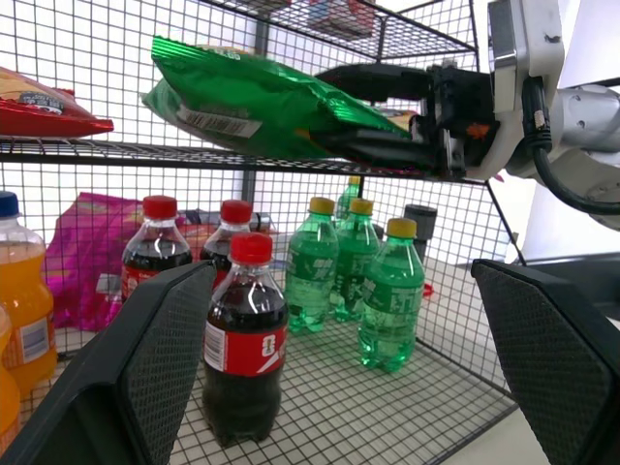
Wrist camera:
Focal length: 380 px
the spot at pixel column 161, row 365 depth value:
69 mm.
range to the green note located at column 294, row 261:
Not visible.
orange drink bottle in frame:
Yes.
